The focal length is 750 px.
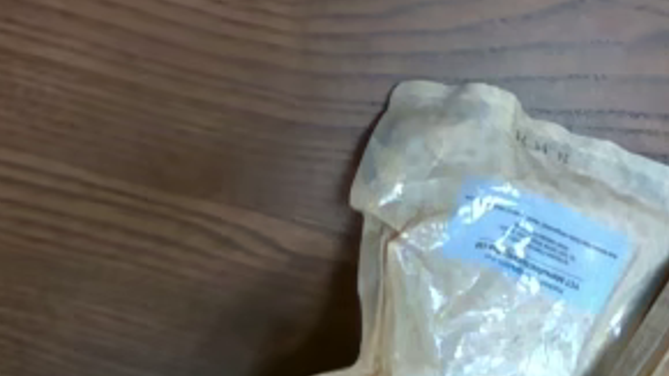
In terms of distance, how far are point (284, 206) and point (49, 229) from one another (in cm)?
10.0

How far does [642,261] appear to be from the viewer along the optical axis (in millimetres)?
296

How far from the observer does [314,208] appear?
0.32 metres

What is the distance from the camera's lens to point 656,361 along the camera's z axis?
0.28 meters

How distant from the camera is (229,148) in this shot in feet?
1.05

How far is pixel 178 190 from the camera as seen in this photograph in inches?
12.59

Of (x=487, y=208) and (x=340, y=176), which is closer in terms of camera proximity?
(x=487, y=208)

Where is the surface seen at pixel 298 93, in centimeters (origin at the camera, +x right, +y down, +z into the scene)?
(-1.4, -3.9, 31.8)

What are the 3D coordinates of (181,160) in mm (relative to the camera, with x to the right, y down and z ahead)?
(-64, -11, 319)

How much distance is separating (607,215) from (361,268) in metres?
0.10

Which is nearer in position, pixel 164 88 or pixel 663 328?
pixel 663 328

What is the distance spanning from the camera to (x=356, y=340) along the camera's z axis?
320mm

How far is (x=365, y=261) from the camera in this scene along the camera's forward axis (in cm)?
28.9

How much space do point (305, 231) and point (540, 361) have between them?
0.11 meters

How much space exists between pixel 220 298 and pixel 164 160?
6.3 cm

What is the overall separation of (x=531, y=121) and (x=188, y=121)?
0.14 m

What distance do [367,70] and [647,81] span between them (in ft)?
0.39

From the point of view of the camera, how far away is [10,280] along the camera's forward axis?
0.32 m

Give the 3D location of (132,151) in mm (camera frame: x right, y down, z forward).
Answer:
(-84, -15, 320)

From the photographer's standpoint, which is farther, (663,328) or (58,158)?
(58,158)

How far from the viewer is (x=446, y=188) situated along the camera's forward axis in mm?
279
